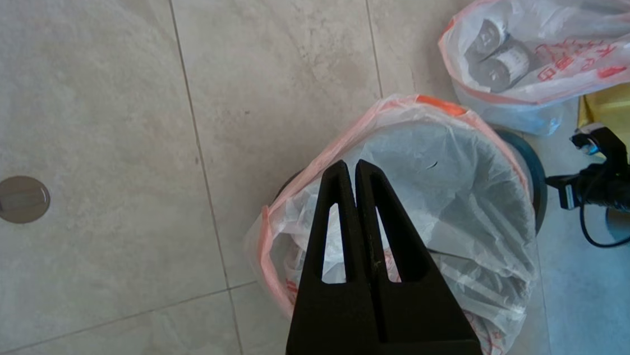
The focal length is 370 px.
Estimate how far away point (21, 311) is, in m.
0.459
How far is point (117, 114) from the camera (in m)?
0.495
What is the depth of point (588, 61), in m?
0.511
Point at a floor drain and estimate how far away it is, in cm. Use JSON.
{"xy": [20, 200], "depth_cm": 45.6}
